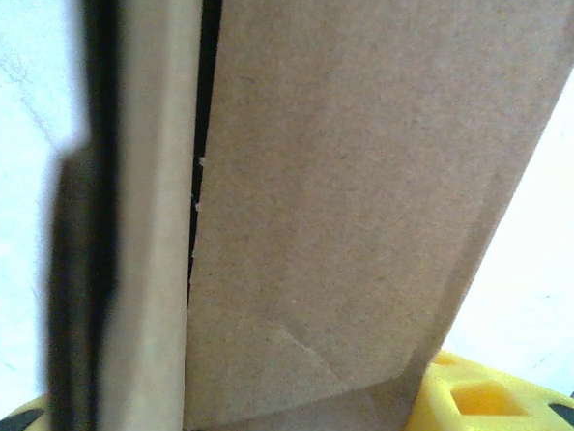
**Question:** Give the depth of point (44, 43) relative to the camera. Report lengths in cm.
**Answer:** approx. 20 cm

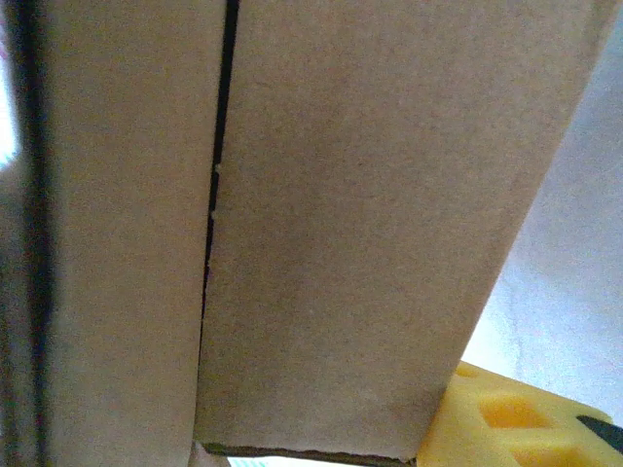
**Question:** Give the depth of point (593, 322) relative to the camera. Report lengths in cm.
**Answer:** approx. 12 cm

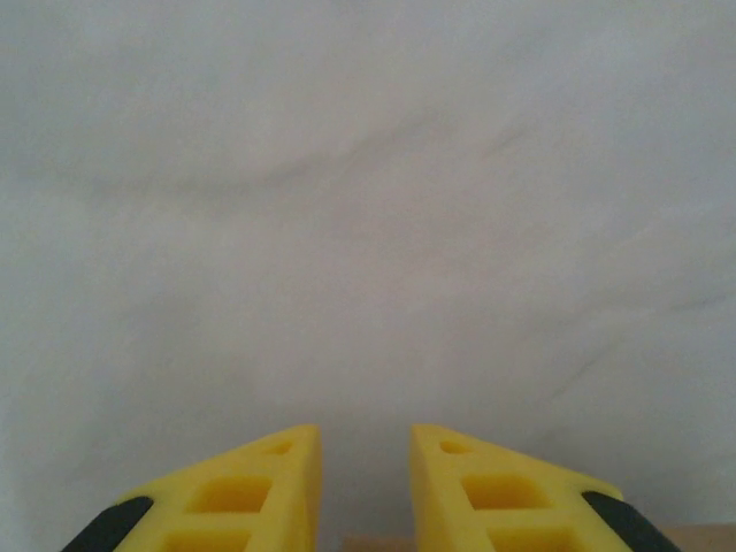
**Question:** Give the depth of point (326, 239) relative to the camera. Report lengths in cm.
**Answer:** approx. 21 cm

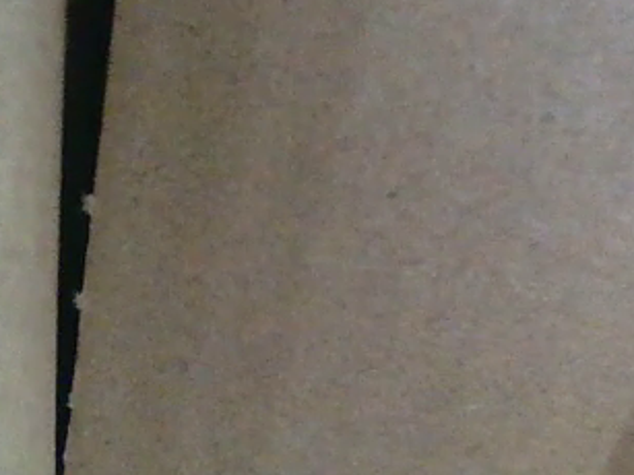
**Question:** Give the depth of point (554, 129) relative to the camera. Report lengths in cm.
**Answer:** approx. 6 cm

